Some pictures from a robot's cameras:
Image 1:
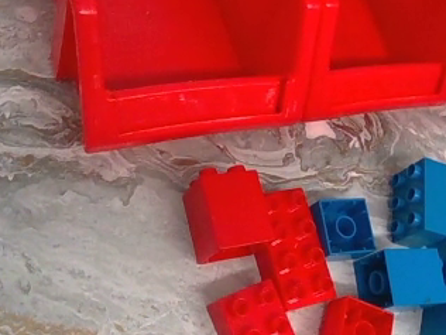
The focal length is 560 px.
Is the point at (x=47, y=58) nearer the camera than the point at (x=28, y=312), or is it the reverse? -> point at (x=28, y=312)
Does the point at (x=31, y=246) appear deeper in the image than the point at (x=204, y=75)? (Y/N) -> N.
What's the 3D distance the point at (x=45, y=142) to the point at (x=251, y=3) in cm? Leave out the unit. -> 13.7
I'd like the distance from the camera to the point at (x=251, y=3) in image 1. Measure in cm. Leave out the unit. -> 32.3
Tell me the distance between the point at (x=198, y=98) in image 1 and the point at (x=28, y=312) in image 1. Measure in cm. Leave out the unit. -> 12.8
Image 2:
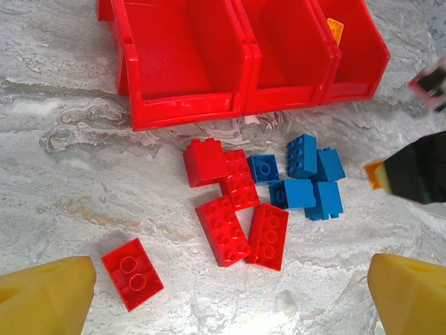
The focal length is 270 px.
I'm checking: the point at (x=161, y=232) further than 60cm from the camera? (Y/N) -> N.
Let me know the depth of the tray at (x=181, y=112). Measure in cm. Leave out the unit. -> 26.6
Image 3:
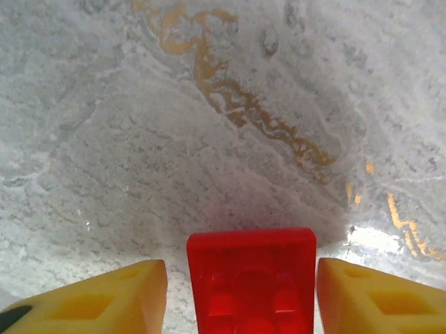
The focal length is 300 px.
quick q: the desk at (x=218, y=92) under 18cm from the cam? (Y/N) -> Y.
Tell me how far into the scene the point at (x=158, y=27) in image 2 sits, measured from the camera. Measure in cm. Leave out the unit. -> 32.6
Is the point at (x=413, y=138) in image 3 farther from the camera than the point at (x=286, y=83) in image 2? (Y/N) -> N.
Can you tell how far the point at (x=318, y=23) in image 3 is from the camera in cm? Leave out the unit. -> 7.8
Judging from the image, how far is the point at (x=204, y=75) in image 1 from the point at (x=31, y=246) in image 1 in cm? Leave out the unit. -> 13.9
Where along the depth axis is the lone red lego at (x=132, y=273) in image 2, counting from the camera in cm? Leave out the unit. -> 22.3
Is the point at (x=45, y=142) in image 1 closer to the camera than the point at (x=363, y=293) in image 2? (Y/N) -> Y.
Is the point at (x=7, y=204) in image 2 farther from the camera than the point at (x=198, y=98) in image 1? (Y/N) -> N.
